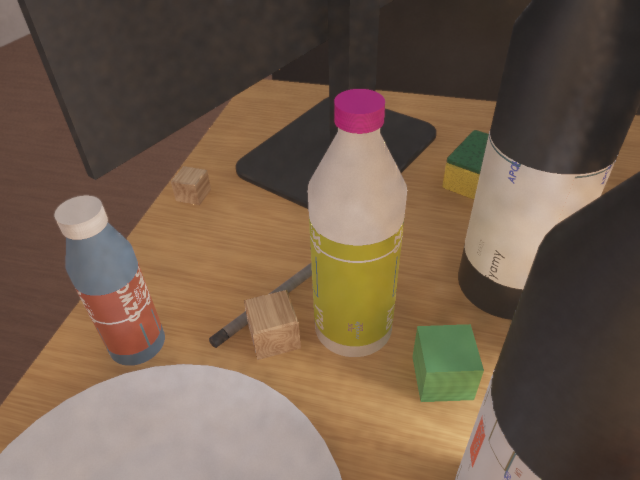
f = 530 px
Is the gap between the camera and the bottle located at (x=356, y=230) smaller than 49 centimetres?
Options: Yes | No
Yes
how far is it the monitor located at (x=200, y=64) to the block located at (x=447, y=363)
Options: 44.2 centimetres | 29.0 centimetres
29.0 centimetres
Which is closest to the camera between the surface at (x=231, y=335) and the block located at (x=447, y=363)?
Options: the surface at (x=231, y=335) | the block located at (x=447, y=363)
the block located at (x=447, y=363)
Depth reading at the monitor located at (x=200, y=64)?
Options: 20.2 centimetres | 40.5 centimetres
40.5 centimetres
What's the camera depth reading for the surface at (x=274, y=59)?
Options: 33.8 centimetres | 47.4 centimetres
47.4 centimetres
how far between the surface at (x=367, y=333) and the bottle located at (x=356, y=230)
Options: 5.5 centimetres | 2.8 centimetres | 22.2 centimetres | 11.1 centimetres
11.1 centimetres
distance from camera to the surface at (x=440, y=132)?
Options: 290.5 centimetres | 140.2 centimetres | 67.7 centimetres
67.7 centimetres
